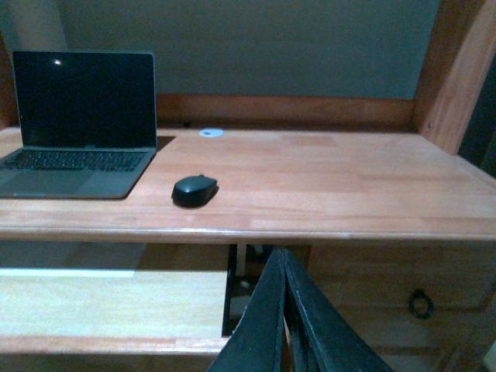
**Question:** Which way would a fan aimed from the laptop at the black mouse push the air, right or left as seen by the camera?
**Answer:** right

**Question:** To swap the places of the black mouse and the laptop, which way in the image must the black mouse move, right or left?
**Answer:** left

